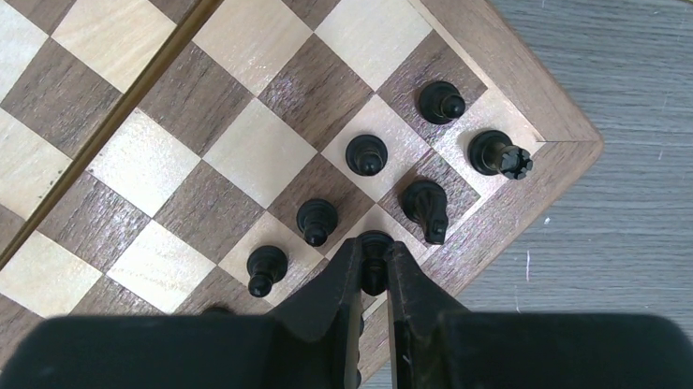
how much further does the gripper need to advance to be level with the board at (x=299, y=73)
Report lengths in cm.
4.5

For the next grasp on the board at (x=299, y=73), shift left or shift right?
left

